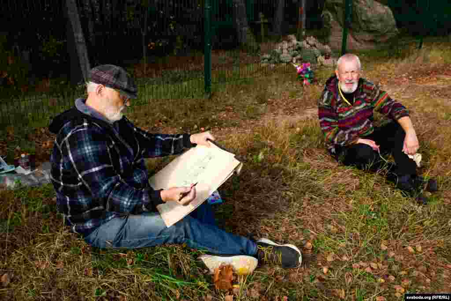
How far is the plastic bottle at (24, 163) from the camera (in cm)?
438.7
